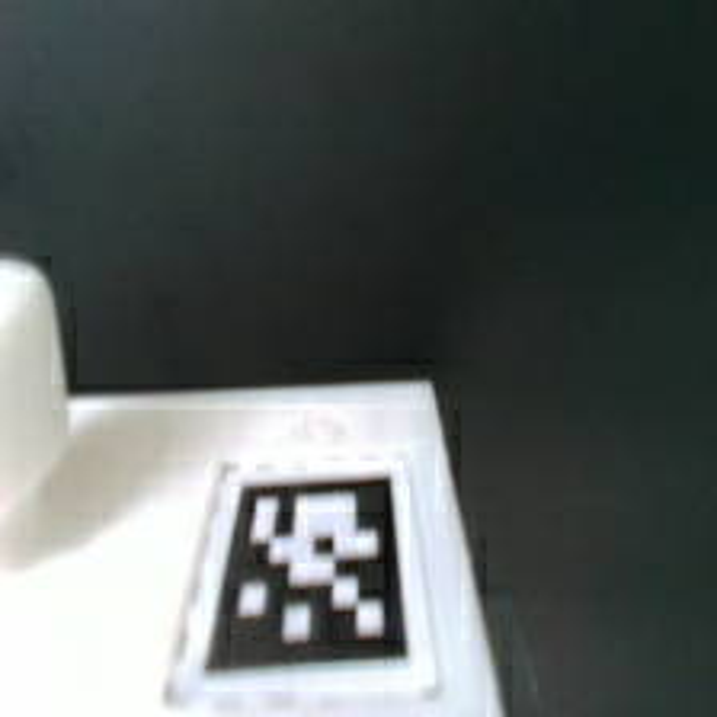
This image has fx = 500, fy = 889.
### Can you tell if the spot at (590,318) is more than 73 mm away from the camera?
Yes

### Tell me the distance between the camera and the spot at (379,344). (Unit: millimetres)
About 109 mm from the camera.

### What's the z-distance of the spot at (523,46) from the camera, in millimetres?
Roughly 99 mm from the viewpoint.

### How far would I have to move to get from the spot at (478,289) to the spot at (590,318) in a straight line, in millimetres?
It's about 24 mm.

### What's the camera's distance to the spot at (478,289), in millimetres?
About 107 mm from the camera.

